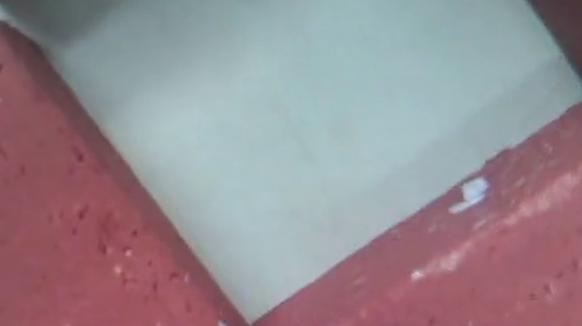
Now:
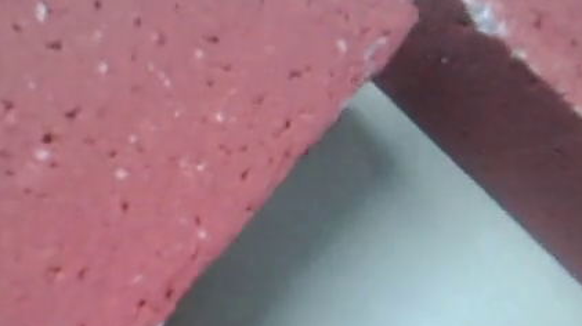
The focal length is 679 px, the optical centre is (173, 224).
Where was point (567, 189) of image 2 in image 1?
out of view
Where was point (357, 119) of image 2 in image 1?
out of view
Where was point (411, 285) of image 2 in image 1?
out of view
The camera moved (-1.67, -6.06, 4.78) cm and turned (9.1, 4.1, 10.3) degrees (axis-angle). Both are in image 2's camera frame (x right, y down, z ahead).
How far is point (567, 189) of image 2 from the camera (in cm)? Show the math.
In image 1: out of view, so can't triangulate
Depth by eye ≈ 13.7 cm
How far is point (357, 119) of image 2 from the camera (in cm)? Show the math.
In image 1: out of view, so can't triangulate
Depth by eye ≈ 16.5 cm
